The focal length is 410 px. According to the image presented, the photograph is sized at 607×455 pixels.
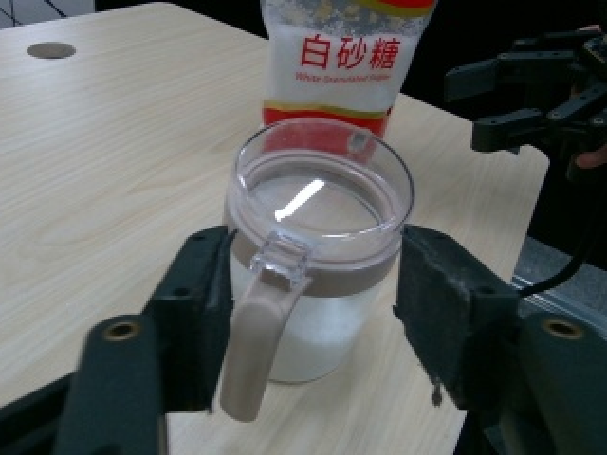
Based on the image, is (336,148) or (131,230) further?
(131,230)

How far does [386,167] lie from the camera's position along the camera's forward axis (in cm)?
19.3

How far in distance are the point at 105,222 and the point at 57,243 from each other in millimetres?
31

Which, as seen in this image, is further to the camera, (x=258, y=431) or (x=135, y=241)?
(x=135, y=241)

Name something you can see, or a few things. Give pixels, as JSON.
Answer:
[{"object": "clear lid", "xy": [317, 194]}]

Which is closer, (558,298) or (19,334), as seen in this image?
(19,334)

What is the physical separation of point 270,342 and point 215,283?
0.196 ft

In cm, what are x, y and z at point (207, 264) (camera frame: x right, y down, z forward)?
(-2.0, 0.8, 8.6)

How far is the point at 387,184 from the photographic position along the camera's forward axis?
189 millimetres

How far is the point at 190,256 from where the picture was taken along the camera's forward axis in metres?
0.09

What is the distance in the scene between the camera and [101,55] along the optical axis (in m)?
0.43

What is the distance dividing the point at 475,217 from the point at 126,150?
29.4 cm

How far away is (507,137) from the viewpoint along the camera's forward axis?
27.3 cm

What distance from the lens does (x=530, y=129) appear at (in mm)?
273

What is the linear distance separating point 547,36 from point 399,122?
159mm

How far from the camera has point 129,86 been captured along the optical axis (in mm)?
398

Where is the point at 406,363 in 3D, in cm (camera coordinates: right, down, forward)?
(5.8, 7.7, 23.6)

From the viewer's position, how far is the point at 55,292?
0.723 ft
